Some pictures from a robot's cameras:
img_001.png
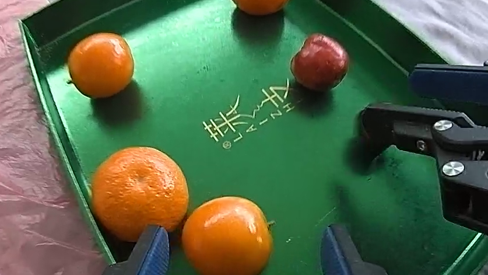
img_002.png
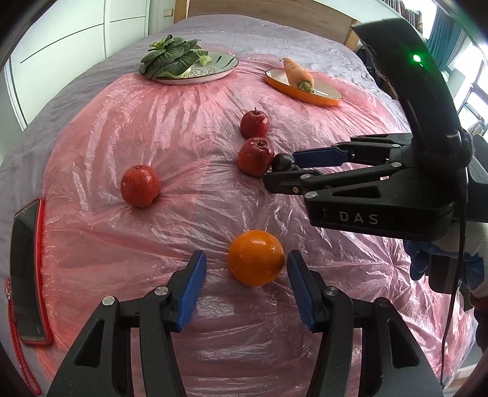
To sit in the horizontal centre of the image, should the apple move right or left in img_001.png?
left
